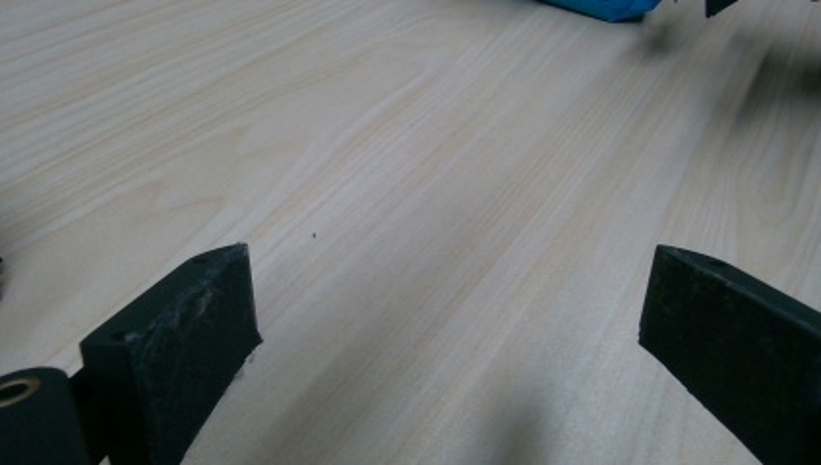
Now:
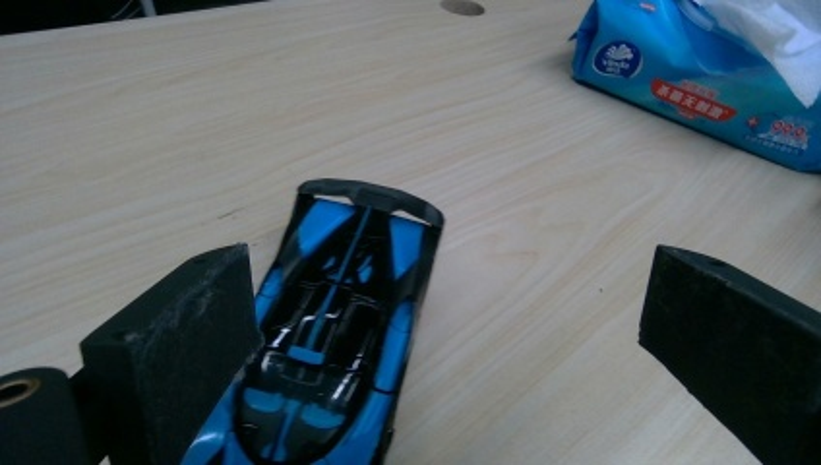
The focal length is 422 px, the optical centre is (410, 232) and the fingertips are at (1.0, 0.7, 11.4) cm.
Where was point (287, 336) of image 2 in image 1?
out of view
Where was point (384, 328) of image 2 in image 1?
out of view
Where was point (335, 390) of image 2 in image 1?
out of view
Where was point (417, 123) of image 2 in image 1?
[71, 30]
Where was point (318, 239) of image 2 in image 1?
out of view
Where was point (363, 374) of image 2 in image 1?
out of view
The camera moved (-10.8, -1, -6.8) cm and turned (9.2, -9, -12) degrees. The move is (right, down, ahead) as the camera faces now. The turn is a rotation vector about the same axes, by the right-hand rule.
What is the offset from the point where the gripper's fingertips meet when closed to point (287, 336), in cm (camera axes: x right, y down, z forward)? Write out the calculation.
Same point in image 1: out of view, so can't triangulate
Estimated depth ≈ 14.3 cm
Right of the camera = (x - centre x) × depth / focal length = (287 - 410) × 14.3 / 422 = -4.2 cm
Down from the camera = (y - centre y) × depth / focal length = (336 - 232) × 14.3 / 422 = 3.5 cm
From the fingertips = (right, down, depth) - fingertips = (-4.2, 3.5, 14.3) - (1.0, 0.7, 11.4) = (-5.2, 2.8, 2.9) cm
Between the fingers? no
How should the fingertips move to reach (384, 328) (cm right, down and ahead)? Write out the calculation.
Same point in image 1: out of view, so can't triangulate
Estimated depth ≈ 15.3 cm
Right of the camera = (x - centre x) × depth / focal length = (384 - 410) × 15.3 / 422 = -0.9 cm
Down from the camera = (y - centre y) × depth / focal length = (328 - 232) × 15.3 / 422 = 3.5 cm
From the fingertips = (right, down, depth) - fingertips = (-0.9, 3.5, 15.3) - (1.0, 0.7, 11.4) = (-1.9, 2.8, 3.9) cm
Between the fingers? no
